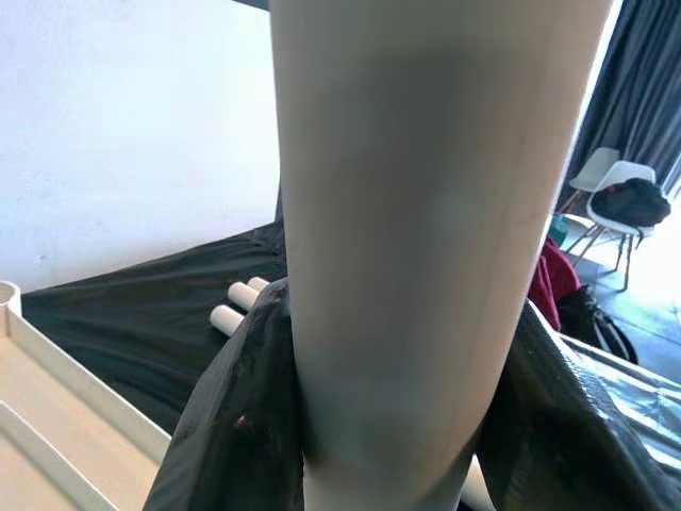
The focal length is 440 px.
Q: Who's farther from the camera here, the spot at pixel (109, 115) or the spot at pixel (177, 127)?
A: spot at pixel (177, 127)
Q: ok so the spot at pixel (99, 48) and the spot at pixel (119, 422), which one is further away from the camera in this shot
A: spot at pixel (99, 48)
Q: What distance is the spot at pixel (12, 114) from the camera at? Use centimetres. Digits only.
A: 47.3
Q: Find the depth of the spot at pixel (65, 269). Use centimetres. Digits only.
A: 57.8
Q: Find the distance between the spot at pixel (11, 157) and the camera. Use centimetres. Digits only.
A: 47.9
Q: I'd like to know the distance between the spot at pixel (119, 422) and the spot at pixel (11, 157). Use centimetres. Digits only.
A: 33.7
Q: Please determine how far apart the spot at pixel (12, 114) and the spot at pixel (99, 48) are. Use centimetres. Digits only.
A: 13.2
